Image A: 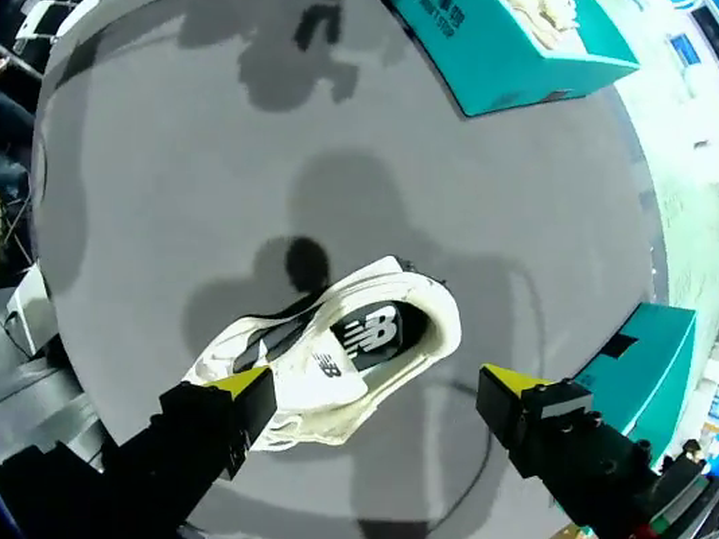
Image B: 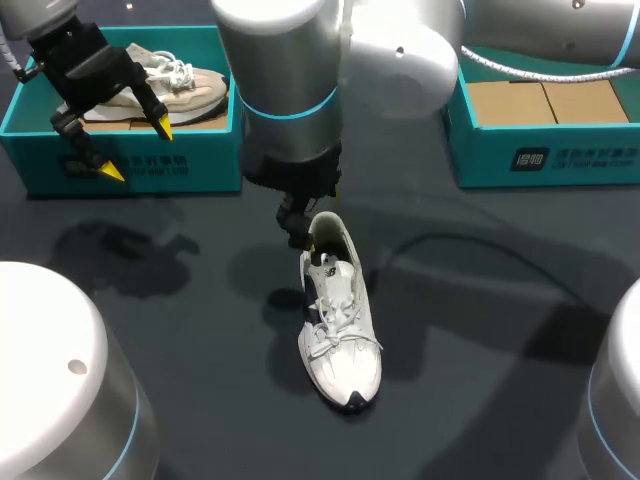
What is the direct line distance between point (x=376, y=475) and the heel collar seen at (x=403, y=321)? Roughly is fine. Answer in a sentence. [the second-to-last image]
It comes to 22 cm.
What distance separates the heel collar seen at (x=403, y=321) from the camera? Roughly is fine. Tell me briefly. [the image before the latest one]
About 24 cm from the camera.
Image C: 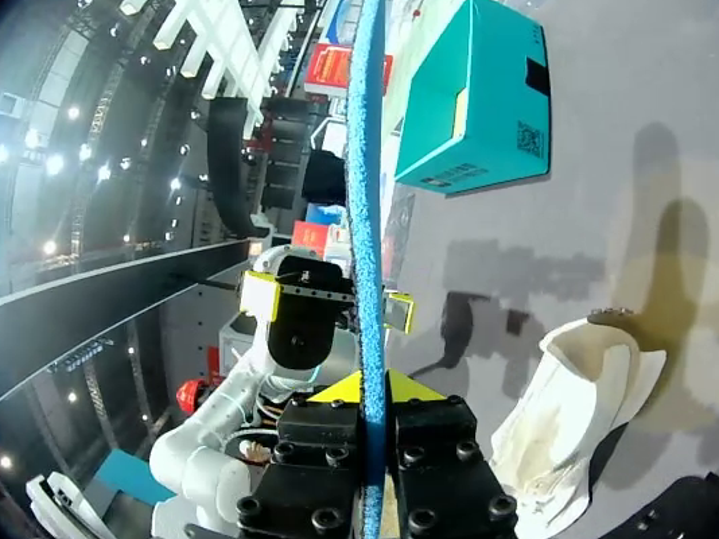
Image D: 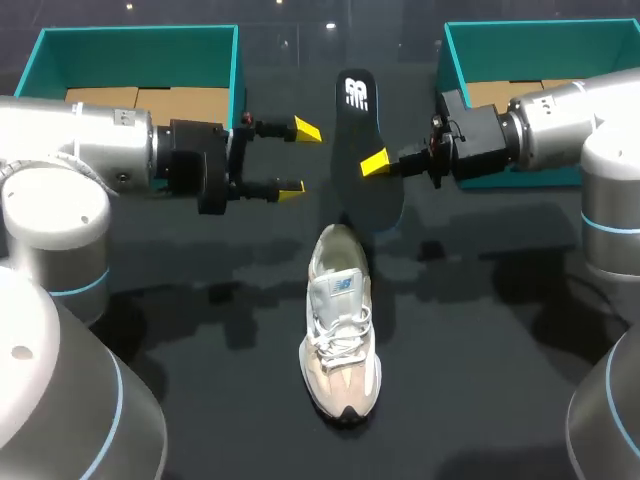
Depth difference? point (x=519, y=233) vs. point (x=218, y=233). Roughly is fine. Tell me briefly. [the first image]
4 cm behind.
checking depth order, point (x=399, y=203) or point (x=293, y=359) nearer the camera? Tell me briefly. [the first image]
Going with point (x=293, y=359).
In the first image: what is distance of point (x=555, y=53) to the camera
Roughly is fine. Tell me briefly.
Somewhere near 14 cm.
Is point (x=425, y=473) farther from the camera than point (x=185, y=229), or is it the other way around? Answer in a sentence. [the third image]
Point (x=185, y=229) lies farther out.
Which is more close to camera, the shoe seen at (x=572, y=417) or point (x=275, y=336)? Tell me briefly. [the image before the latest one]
Looks like the shoe seen at (x=572, y=417).
